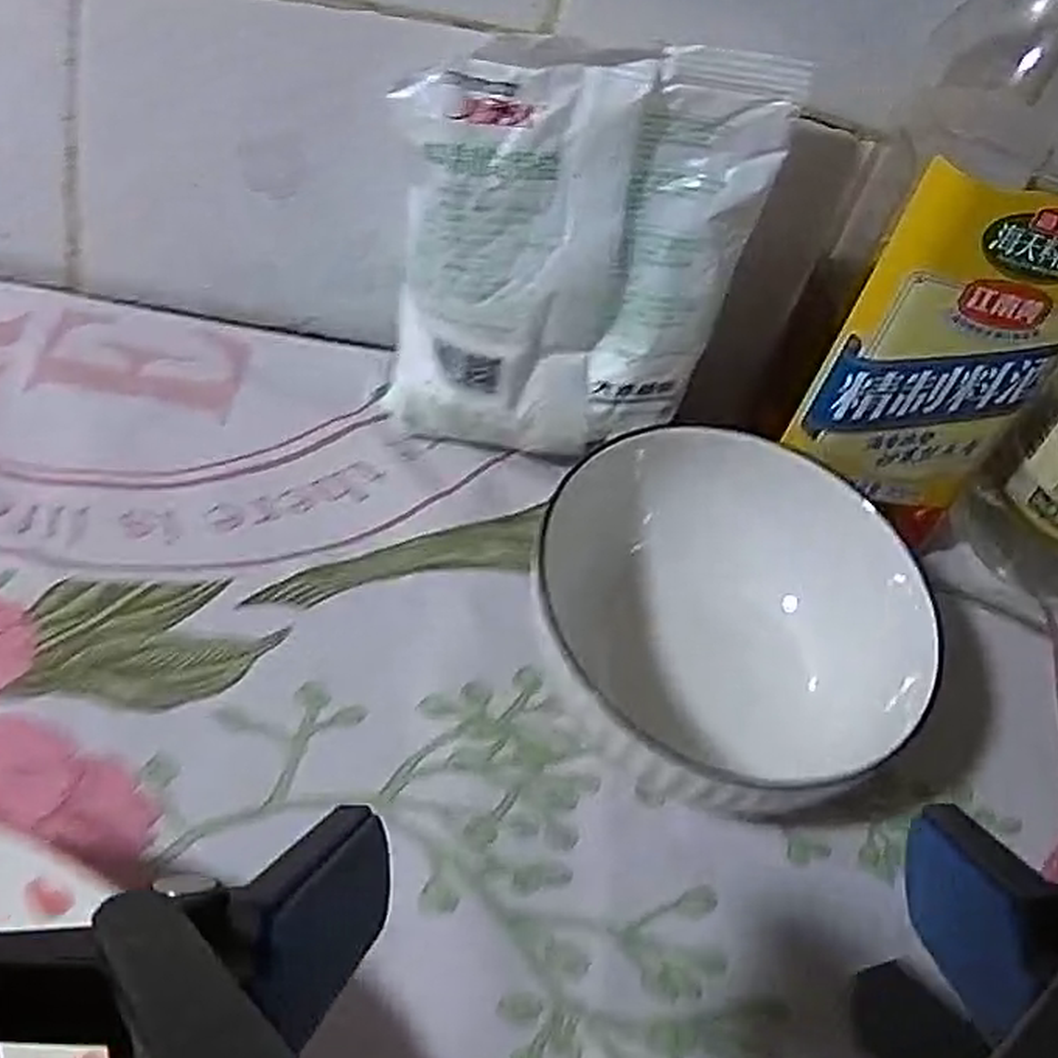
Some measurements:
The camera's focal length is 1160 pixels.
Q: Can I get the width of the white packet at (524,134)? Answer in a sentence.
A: The white packet at (524,134) is roughly 0.065 meters across.
